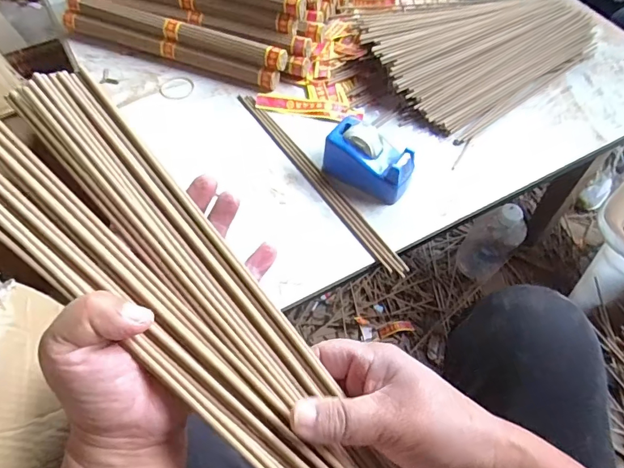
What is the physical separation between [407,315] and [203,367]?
699 mm

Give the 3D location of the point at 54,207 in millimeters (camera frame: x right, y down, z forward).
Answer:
(-135, -14, 242)

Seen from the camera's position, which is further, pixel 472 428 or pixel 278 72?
pixel 278 72

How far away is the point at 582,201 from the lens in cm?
99.0

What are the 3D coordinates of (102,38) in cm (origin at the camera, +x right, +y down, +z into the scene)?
(-29.1, -27.2, 64.6)

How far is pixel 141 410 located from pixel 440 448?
15.2 cm

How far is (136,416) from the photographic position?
0.729 ft

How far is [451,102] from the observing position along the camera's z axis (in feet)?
1.882

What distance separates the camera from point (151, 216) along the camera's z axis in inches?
10.20

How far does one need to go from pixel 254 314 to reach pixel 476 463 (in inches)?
5.65

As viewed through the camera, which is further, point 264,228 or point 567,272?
point 567,272

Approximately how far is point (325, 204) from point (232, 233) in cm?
10.8

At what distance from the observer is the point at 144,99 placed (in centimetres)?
59.0

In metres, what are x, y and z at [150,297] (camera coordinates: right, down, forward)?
(-0.085, 0.034, 0.239)

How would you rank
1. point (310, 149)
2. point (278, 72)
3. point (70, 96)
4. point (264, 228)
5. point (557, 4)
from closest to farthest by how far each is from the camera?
1. point (70, 96)
2. point (264, 228)
3. point (310, 149)
4. point (278, 72)
5. point (557, 4)

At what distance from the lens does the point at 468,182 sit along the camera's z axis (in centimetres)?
51.3

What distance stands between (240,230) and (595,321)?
0.549 meters

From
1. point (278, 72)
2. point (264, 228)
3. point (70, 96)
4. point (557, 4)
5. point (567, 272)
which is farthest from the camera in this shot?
point (567, 272)

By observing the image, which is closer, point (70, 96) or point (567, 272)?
point (70, 96)

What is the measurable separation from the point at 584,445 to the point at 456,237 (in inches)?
24.82

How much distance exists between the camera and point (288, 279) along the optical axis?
44.7 cm

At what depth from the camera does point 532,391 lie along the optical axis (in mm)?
392

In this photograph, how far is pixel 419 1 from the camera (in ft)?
2.446
